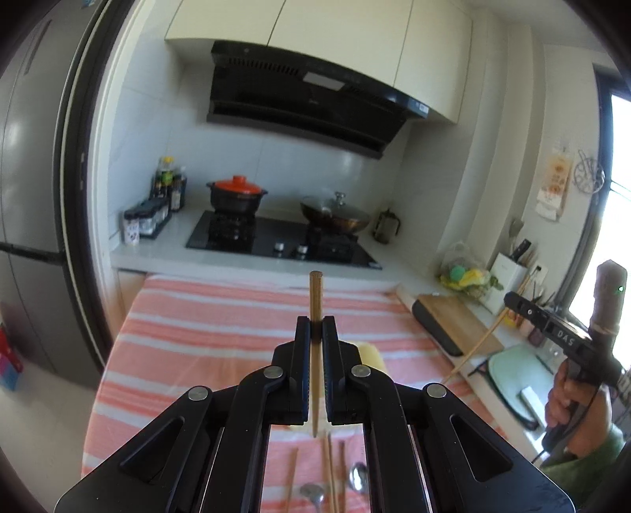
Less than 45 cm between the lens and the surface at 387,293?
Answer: Nope.
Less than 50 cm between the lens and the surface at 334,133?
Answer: Nope.
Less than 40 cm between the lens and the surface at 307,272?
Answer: Nope.
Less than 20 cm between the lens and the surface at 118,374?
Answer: Nope.
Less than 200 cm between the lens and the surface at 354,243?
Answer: Yep.
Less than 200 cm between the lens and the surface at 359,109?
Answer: Yep.
